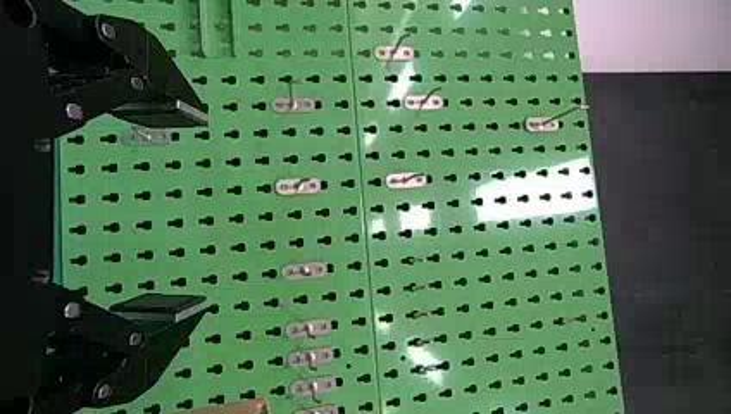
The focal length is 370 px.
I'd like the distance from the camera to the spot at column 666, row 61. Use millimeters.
1265 mm
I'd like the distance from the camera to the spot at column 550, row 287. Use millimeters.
825 mm
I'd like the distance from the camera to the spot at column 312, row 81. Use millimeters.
784 mm
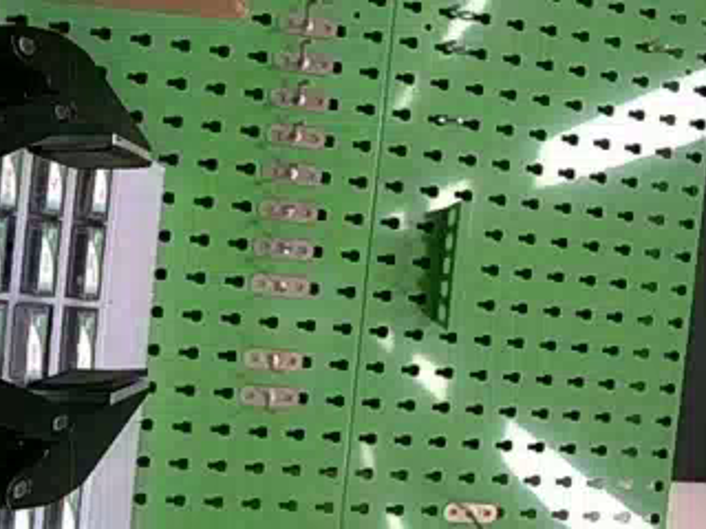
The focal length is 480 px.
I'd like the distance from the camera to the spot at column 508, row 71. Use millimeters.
765 mm
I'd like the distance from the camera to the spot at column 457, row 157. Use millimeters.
756 mm
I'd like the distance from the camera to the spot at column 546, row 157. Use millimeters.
770 mm
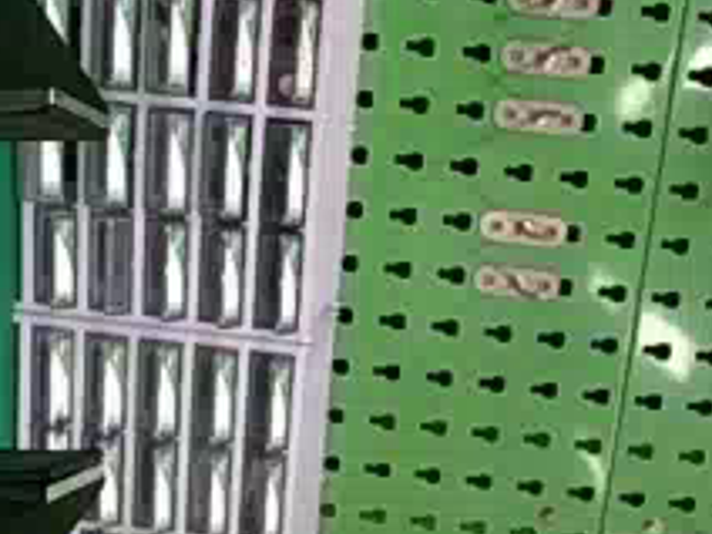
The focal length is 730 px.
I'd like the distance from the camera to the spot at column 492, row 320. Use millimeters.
749 mm
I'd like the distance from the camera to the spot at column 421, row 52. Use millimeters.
755 mm
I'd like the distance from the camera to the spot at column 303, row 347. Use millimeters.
600 mm
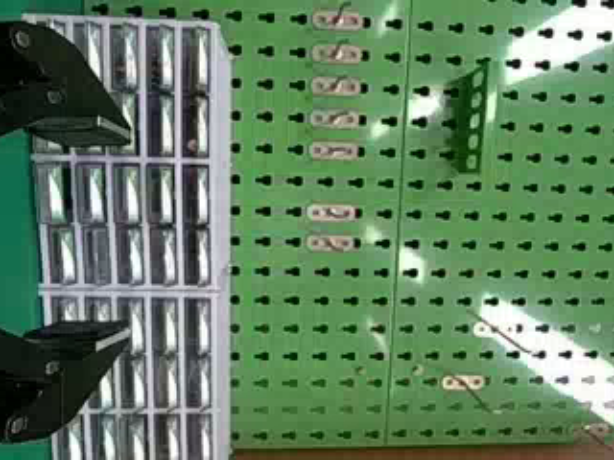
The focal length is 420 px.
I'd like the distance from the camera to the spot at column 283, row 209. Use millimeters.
757 mm
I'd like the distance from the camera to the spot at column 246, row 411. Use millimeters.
803 mm
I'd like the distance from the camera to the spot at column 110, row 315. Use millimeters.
574 mm
